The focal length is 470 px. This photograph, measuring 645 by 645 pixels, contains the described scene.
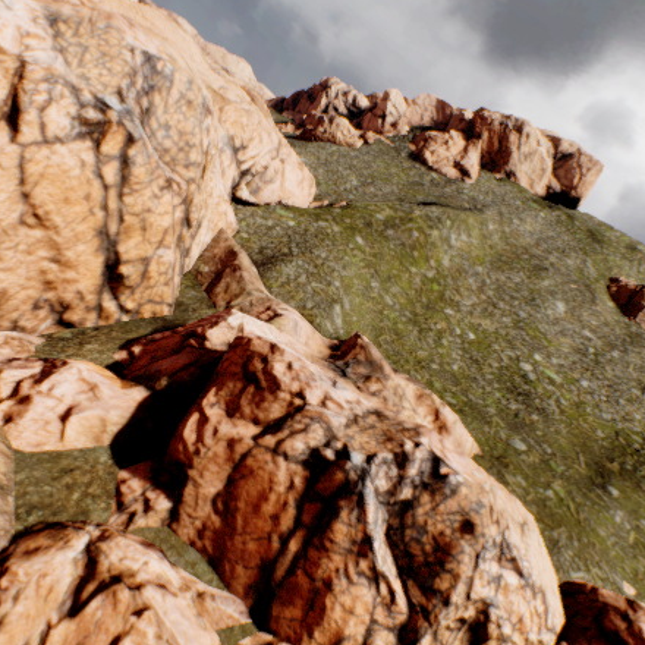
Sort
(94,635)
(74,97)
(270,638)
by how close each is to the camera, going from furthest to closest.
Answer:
(74,97) → (270,638) → (94,635)

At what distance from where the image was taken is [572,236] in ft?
263

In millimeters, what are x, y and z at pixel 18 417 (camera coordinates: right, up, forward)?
(-12638, -3930, 18899)

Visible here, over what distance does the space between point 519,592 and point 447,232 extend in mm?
47224

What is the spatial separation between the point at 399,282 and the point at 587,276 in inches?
1532

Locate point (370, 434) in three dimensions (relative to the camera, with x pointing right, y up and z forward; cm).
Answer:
(193, -462, 1924)

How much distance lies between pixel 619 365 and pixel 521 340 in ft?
40.4

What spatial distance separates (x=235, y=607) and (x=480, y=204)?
2897 inches

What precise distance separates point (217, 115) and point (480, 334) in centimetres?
3215

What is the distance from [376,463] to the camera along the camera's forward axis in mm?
17927

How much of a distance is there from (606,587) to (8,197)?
34.5 metres

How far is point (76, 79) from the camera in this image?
21169 millimetres

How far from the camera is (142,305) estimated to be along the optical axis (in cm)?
2855

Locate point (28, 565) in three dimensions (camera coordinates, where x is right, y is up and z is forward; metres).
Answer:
(-8.78, -7.24, 13.49)

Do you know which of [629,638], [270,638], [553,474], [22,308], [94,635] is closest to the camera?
[94,635]

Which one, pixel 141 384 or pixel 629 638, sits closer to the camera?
pixel 629 638

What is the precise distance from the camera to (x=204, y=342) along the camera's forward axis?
24.5m

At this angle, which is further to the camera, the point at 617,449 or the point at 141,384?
the point at 617,449

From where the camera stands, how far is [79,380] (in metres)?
21.1

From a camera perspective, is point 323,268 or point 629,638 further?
point 323,268

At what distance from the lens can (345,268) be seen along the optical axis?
4224 centimetres

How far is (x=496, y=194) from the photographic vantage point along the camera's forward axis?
3213 inches

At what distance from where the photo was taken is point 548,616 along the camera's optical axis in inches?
701
